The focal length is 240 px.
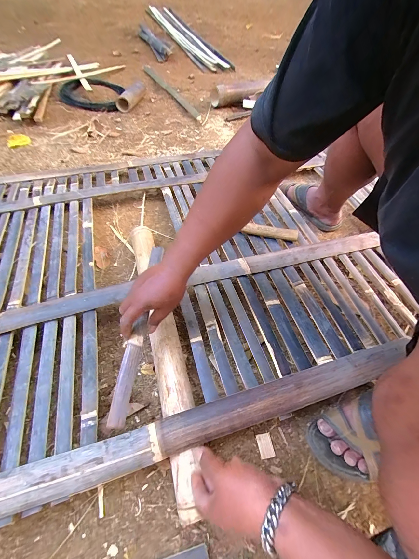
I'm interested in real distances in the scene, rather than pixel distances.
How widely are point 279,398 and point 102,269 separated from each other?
514 millimetres

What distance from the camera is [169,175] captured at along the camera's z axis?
2.669ft

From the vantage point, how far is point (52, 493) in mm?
325

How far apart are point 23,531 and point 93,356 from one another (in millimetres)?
257

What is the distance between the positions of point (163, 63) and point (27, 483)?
222.6 cm

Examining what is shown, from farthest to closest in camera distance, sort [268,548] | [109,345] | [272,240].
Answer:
[272,240] → [109,345] → [268,548]

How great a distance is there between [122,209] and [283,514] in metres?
0.777

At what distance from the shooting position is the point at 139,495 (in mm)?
383

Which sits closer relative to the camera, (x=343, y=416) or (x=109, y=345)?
(x=343, y=416)

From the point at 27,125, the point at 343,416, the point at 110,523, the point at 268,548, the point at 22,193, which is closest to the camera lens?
the point at 268,548

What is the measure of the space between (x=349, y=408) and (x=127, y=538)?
41.6 centimetres

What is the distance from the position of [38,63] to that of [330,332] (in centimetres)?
192.5

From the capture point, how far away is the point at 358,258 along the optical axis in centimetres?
63.0

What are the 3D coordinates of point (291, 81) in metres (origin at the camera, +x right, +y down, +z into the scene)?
(0.082, -0.198, 0.236)

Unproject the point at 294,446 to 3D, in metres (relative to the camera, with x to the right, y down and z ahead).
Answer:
(0.156, 0.304, 0.430)

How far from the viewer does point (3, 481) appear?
0.331 metres

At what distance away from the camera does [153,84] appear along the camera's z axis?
4.592 ft

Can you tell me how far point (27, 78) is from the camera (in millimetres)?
1123

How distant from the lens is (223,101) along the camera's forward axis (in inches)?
46.24

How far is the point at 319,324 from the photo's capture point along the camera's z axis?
509 millimetres

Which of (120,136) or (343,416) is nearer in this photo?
(343,416)

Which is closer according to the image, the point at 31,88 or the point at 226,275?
the point at 226,275

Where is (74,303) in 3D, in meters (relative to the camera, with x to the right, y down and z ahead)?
(-0.281, 0.050, 0.490)
